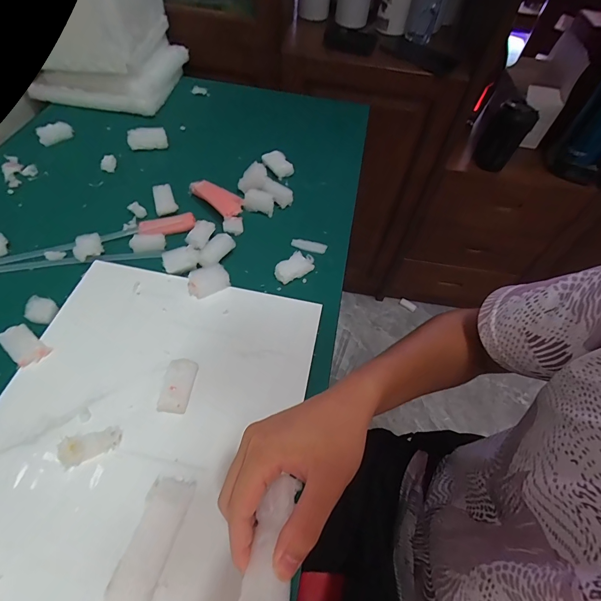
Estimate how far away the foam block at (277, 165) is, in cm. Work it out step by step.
Edge pixels: (267, 152), (291, 176)
Physical size ≈ 5.5 cm
Apparent size = √((291 − 267)² + (176 − 152)²) = 34 px
Focal length ≈ 360 px
Distance = focal length × physical size / apparent size = 360 × 5.5 / 34 = 58.2 cm
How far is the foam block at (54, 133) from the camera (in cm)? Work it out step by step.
Edge pixels: (38, 139), (72, 127)
Physical size ≈ 6.0 cm
Apparent size = √((72 − 38)² + (139 − 127)²) = 36 px
Distance = focal length × physical size / apparent size = 360 × 6.0 / 36 = 60.0 cm
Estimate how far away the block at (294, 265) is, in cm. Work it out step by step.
Edge pixels: (276, 279), (311, 256)
Physical size ≈ 5.6 cm
Apparent size = √((311 − 276)² + (279 − 256)²) = 42 px
Distance = focal length × physical size / apparent size = 360 × 5.6 / 42 = 48.0 cm
